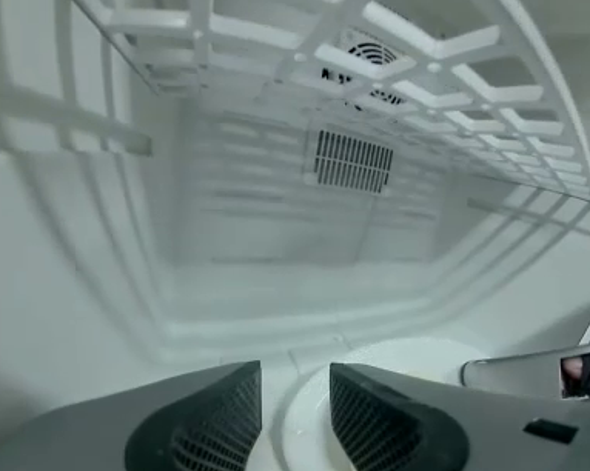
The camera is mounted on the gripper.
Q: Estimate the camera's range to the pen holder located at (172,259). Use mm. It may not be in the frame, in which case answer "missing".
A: missing
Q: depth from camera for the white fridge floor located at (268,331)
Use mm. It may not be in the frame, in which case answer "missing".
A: about 216 millimetres
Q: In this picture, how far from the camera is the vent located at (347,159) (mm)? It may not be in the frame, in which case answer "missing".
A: about 211 millimetres
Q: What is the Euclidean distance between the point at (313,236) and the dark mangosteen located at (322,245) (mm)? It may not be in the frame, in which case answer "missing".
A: missing
